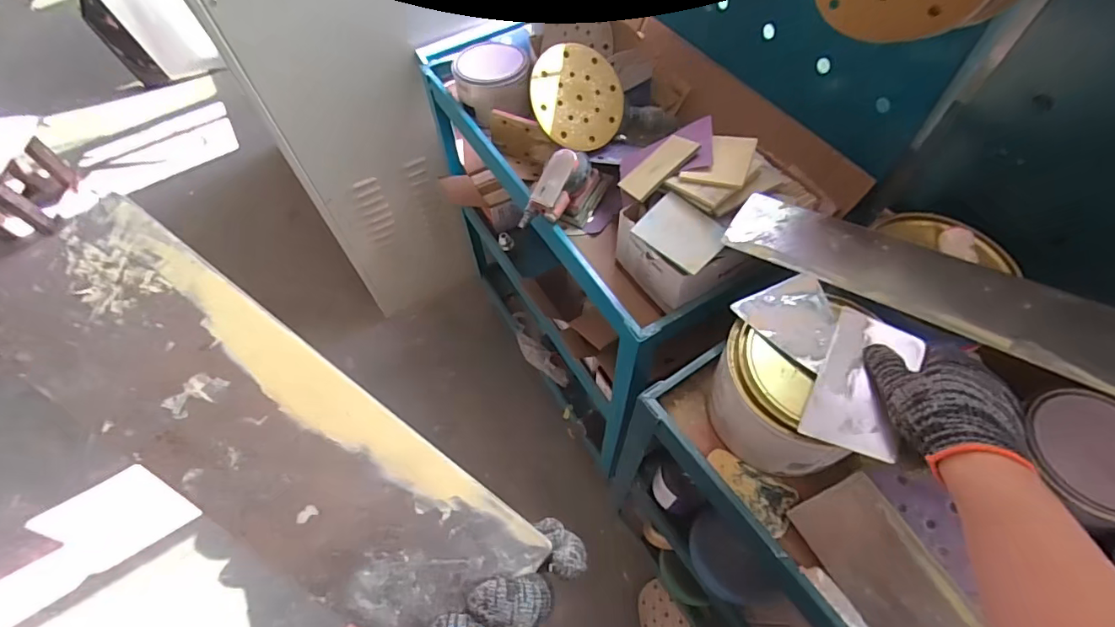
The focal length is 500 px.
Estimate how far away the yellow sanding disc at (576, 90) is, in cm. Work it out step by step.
Opposite edges: (576, 43), (576, 151)
Real size ≈ 15.1 cm
Size in the image = 151 - 43 = 108 px
Distance = focal length · real size / size in the image = 500 · 15.1 / 108 = 69.9 cm
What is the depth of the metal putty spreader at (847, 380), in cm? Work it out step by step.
Opposite edges: (886, 323), (844, 448)
Real size ≈ 11.6 cm
Size in the image = √((886 - 844)² + (448 - 323)²) = 132 px
Distance = focal length · real size / size in the image = 500 · 11.6 / 132 = 43.9 cm
